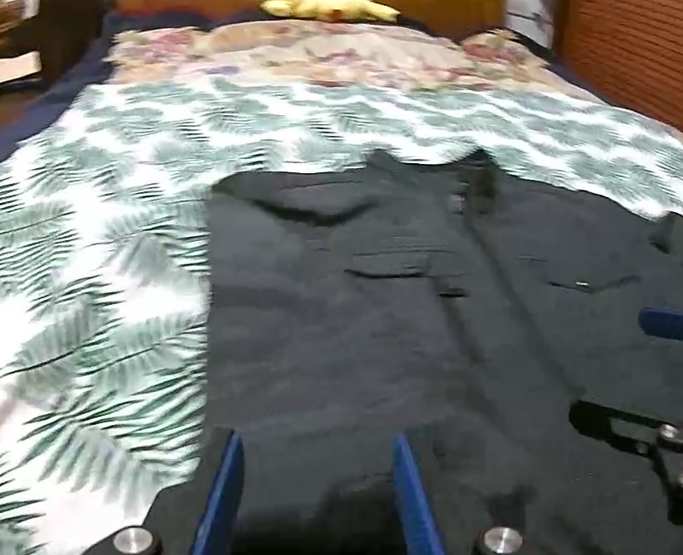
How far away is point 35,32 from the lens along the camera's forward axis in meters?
0.974

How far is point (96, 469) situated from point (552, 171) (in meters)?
0.694

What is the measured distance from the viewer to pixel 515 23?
1.907 meters

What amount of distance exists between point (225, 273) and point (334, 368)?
4.58 inches

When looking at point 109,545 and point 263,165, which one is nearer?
point 109,545

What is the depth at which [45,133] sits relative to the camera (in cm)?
72.1

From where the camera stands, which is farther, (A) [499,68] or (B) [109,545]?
(A) [499,68]

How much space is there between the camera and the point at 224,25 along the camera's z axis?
1.452 metres

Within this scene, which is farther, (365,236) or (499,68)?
(499,68)

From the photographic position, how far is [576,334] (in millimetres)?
386

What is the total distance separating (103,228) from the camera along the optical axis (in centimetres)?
47.4

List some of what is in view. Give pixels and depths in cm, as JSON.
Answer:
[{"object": "large black zip jacket", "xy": [410, 335], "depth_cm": 36.4}]

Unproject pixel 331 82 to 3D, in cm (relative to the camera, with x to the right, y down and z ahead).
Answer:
(-2.0, -42.9, 106.2)

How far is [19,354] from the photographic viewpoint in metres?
0.309

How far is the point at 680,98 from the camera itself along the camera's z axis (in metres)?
1.052

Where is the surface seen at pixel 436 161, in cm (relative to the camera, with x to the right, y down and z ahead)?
(13.2, -16.2, 68.6)

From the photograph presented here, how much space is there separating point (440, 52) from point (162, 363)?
1.385 meters

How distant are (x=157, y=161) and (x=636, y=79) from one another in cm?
132.4
